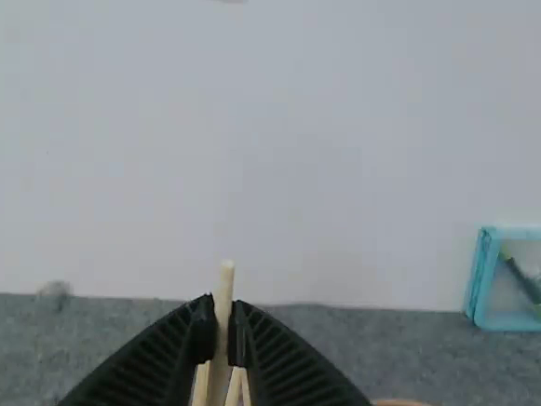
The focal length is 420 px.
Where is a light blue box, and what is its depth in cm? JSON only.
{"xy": [508, 278], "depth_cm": 48.9}
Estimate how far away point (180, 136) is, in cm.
43.1
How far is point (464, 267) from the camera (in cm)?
49.8
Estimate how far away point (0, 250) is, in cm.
51.0
